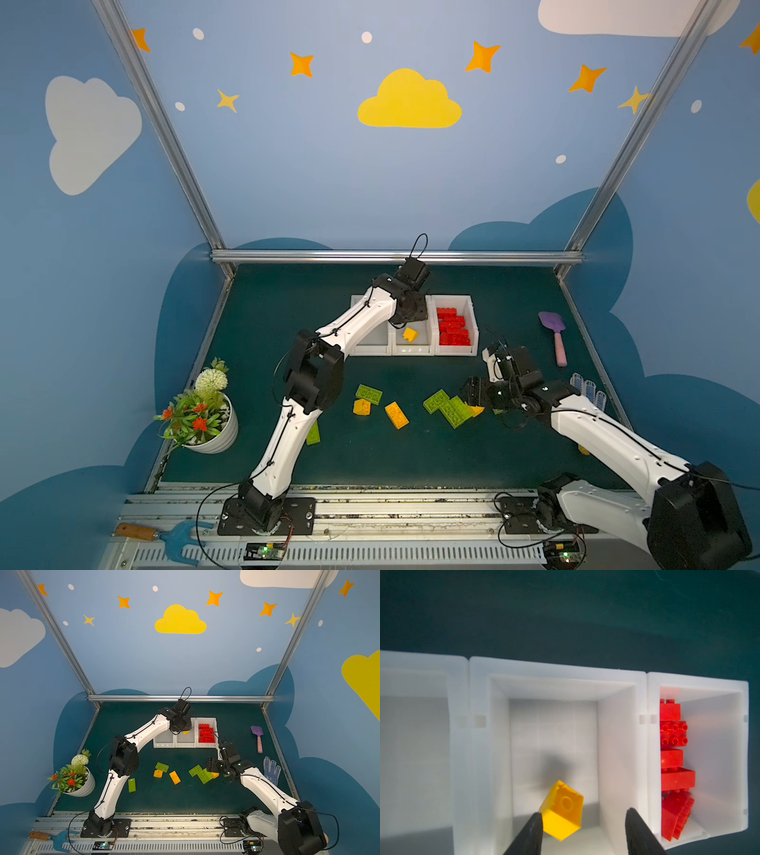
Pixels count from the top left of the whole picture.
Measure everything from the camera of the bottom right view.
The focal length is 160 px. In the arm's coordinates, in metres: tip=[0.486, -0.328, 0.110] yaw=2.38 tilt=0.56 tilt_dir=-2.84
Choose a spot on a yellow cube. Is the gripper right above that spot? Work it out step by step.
Yellow cube: pixel (563, 811)
Where the gripper would land: (567, 796)
Error right in the picture ≈ -0.005 m
Error up in the picture ≈ -0.006 m
Picture right, in the arm's axes = (cos(yaw), sin(yaw)) = (cos(2.38), sin(2.38)) = (-0.724, 0.690)
Picture up, in the arm's axes = (-sin(yaw), cos(yaw)) = (-0.690, -0.724)
Move = error right × picture right + error up × picture up = -0.005 × (-0.724, 0.690) + (-0.006) × (-0.690, -0.724) = (0.008, 0.001) m
Goal = tip + move = (0.486, -0.328) + (0.008, 0.001) = (0.494, -0.327) m
Distance to move = √(0.008² + 0.001²) = 0.008 m
Lined up (within 0.02 m)? 0.008 < 0.02, so yes
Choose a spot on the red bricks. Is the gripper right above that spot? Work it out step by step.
Red bricks: pixel (675, 765)
Where the gripper would land: (567, 796)
Error right in the picture ≈ 0.139 m
Error up in the picture ≈ 0.008 m
Picture right, in the arm's axes = (cos(yaw), sin(yaw)) = (cos(2.38), sin(2.38)) = (-0.724, 0.690)
Picture up, in the arm's axes = (-sin(yaw), cos(yaw)) = (-0.690, -0.724)
Move = error right × picture right + error up × picture up = 0.139 × (-0.724, 0.690) + 0.008 × (-0.690, -0.724) = (-0.106, 0.090) m
Goal = tip + move = (0.486, -0.328) + (-0.106, 0.090) = (0.380, -0.238) m
Distance to move = √((-0.106)² + 0.090²) = 0.139 m
Lined up (within 0.02 m)? 0.139 ≥ 0.02, so no
